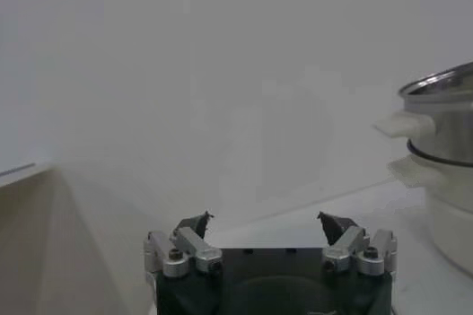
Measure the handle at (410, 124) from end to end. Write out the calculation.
True span ~ 7.0 cm
Endpoints: (373, 124), (434, 124)
Apparent span = 434 - 373 = 61 px
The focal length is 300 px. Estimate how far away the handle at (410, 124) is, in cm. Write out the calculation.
Depth = focal length * true span / apparent span = 300 * 7.0 / 61 = 34.4 cm
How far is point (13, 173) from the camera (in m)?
0.620
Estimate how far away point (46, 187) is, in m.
0.689
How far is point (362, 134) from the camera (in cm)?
65.4
